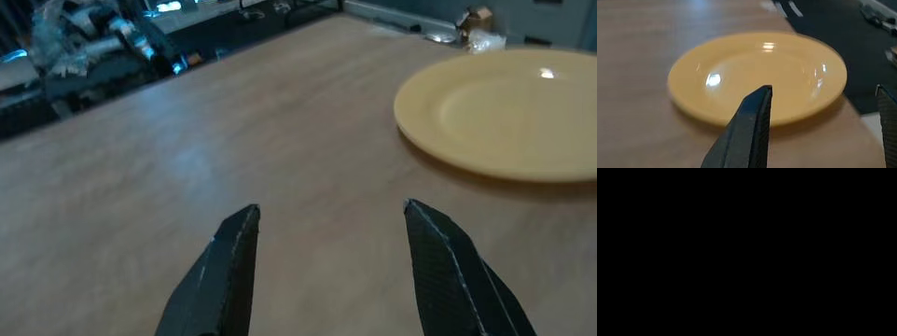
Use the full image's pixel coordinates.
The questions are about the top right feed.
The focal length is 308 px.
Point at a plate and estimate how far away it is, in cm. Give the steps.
Pixel: (757, 76)
Edge pixels: (667, 79), (847, 79)
Span in pixels = 847 - 667 = 180 px
Actual span ≈ 21.4 cm
Depth = focal length · actual span / span in pixels = 308 · 21.4 / 180 = 36.6 cm
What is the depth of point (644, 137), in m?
0.302
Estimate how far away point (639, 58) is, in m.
0.440
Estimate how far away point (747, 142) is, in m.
0.075
